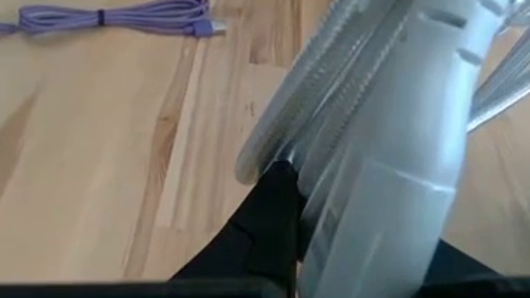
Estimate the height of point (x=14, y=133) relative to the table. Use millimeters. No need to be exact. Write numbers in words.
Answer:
Zero millimetres
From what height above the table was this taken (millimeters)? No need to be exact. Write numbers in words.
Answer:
Two hundred sixty-one millimetres
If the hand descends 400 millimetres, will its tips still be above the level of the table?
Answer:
Nope
